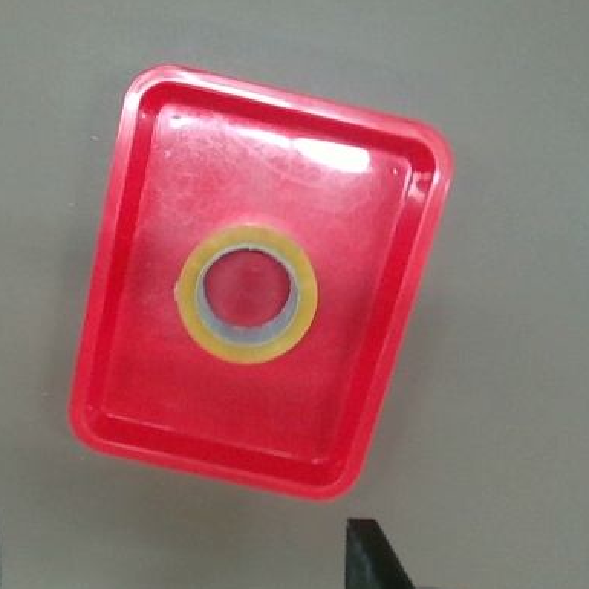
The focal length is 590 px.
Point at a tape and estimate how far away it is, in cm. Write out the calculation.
Pixel: (245, 344)
Edge pixels: (176, 294), (317, 294)
Apparent size = 317 - 176 = 141 px
Physical size: about 11.3 cm
Distance from the camera = focal length * physical size / apparent size = 590 * 11.3 / 141 = 47.3 cm
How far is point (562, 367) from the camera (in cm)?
52.4
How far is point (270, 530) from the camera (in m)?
0.574
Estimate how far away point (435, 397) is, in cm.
53.6
